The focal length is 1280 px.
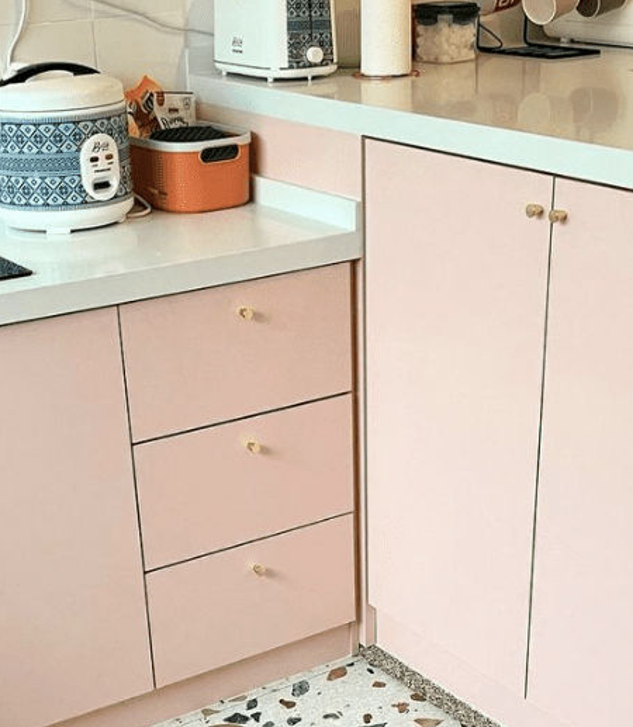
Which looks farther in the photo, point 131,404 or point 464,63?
point 464,63

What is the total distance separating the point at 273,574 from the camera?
2189 mm

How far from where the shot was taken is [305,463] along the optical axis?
7.12 ft

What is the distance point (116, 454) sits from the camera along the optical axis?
196 cm

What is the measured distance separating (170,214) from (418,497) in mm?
654

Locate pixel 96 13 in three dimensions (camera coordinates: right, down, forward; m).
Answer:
(-0.39, -0.62, 2.35)

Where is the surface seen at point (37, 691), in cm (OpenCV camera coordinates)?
(-44, 52, 198)

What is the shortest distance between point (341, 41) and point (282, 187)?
1.30 ft

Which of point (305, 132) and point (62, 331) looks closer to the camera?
point (62, 331)

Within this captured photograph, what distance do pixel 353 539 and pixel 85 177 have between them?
2.55 feet

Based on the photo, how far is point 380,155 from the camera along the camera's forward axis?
80.1 inches

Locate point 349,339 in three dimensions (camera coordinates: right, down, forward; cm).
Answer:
(6, -4, 216)

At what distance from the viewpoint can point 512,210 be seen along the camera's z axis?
1806 millimetres

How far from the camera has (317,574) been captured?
2.24 m

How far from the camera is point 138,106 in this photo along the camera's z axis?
2352 mm

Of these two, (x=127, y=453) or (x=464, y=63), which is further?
(x=464, y=63)

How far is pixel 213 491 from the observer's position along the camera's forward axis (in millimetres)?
2076

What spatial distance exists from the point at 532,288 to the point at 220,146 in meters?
0.69

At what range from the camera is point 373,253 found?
6.86ft

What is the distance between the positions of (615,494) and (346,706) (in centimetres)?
72

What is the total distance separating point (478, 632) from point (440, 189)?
0.71 meters
